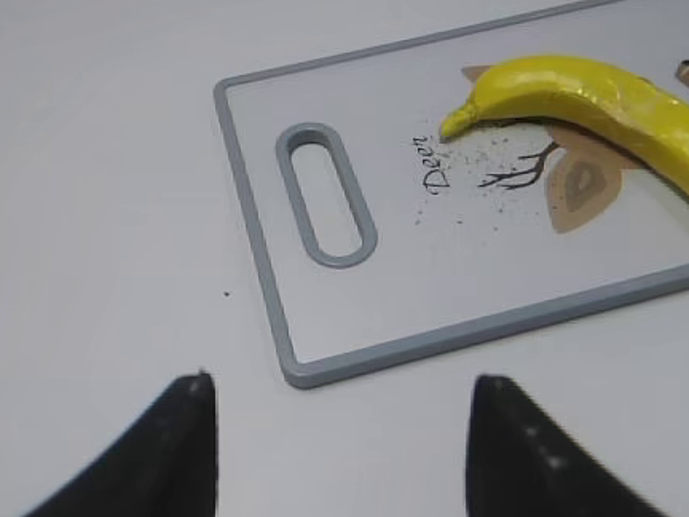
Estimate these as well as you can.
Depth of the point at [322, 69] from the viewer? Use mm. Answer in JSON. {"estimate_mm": 503}
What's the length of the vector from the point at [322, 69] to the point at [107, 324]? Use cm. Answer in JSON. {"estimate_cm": 21.6}
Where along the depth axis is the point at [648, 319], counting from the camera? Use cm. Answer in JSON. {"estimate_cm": 39.2}
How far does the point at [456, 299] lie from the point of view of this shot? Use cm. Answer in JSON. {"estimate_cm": 39.4}
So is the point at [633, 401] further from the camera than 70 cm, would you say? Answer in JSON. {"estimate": false}
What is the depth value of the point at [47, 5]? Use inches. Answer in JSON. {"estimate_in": 22.0}
